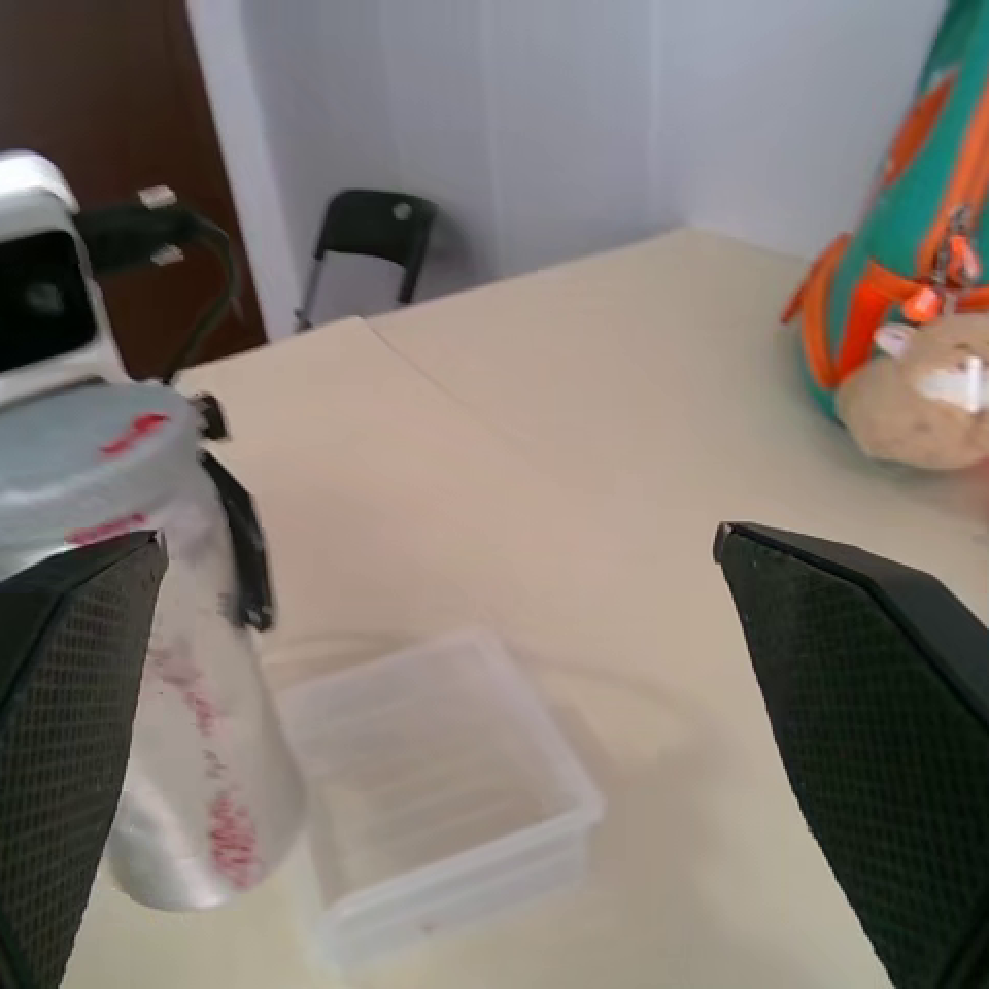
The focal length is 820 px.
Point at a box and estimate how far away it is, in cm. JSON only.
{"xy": [439, 794], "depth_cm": 31.6}
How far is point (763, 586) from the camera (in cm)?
9.3
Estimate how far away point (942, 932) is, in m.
0.063
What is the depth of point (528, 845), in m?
0.259
